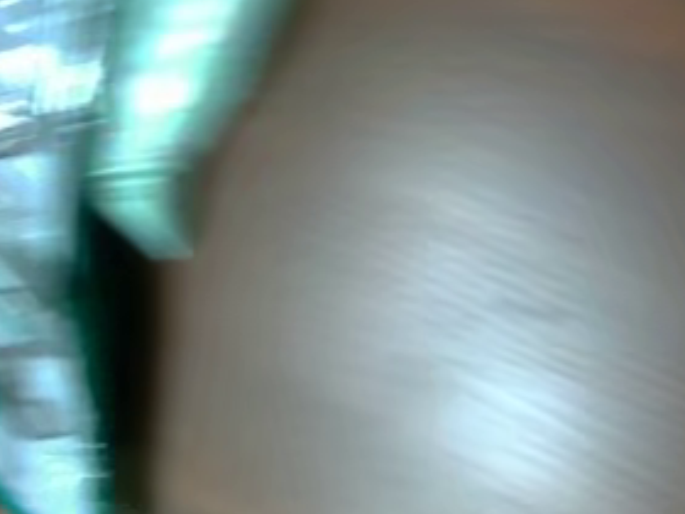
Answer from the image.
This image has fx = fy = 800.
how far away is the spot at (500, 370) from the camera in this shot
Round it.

about 20 centimetres

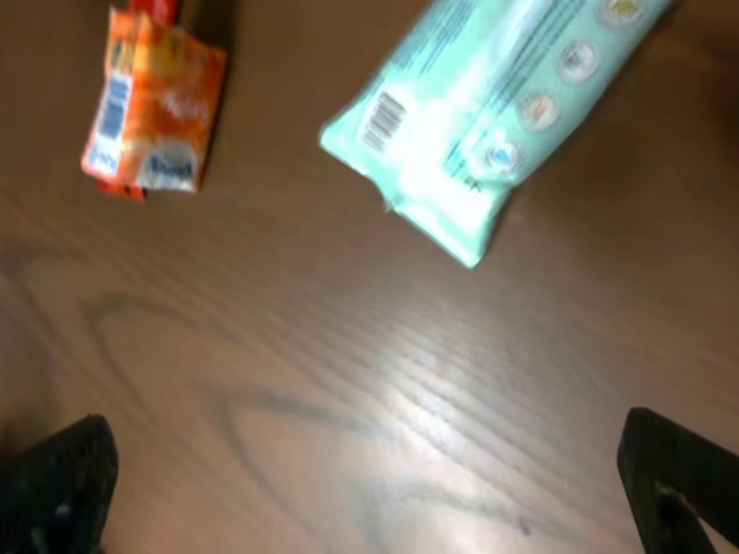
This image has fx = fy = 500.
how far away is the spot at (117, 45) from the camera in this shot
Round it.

about 21 centimetres

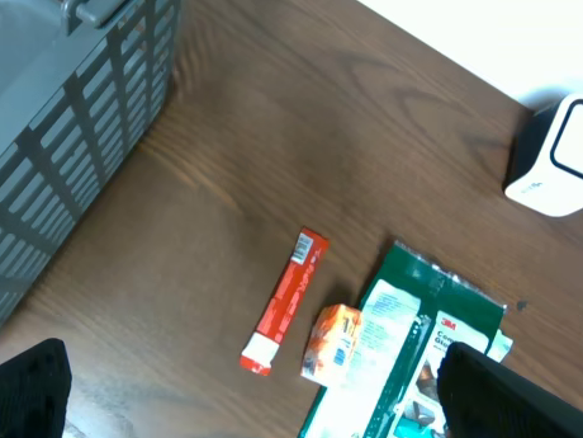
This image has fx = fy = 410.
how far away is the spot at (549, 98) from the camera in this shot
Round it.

about 57 centimetres

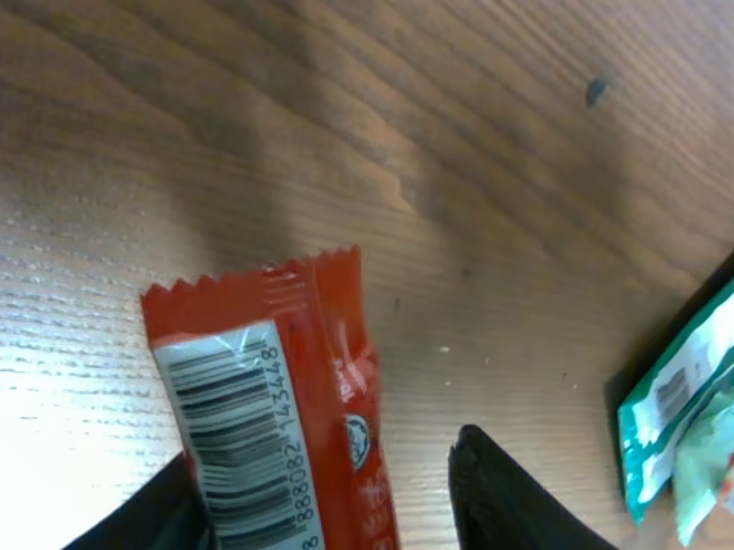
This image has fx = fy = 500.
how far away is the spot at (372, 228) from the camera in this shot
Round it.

about 19 centimetres

